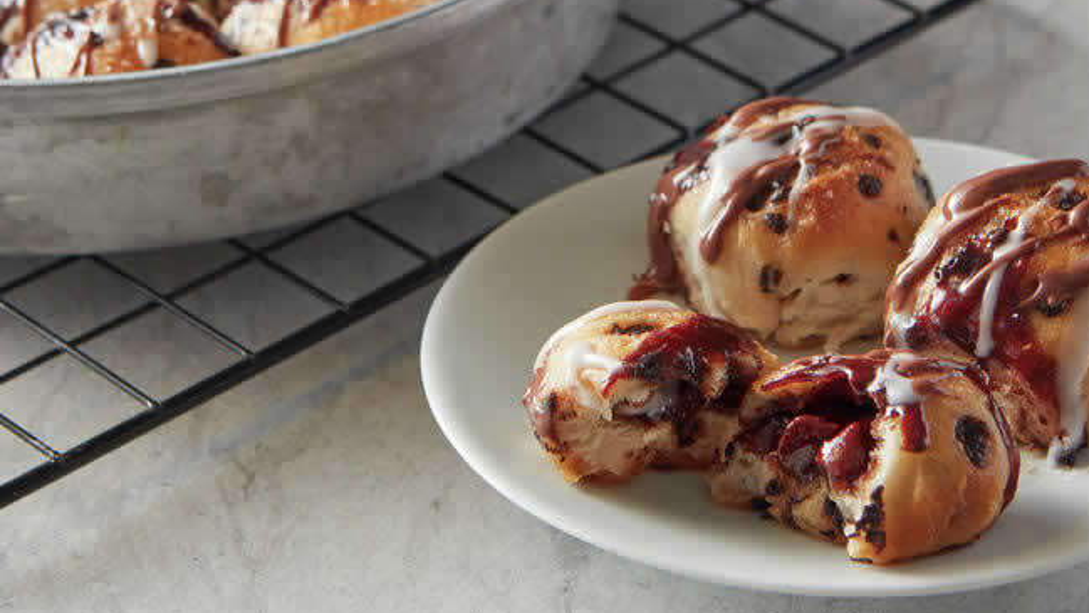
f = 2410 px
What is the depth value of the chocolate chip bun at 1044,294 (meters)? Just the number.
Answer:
0.513
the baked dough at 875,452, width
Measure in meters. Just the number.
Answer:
0.058
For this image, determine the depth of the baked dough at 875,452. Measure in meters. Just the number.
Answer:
0.481
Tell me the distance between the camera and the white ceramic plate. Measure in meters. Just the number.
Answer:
0.488
